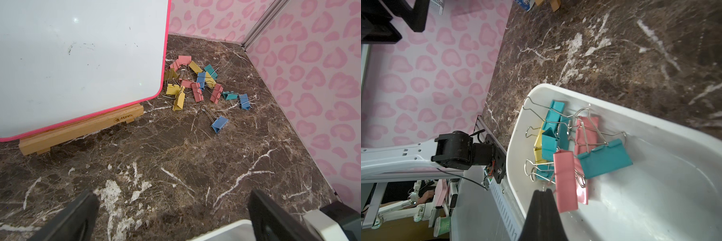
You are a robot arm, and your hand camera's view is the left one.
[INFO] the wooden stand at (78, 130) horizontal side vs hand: left
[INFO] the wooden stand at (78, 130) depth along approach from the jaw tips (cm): 15.0
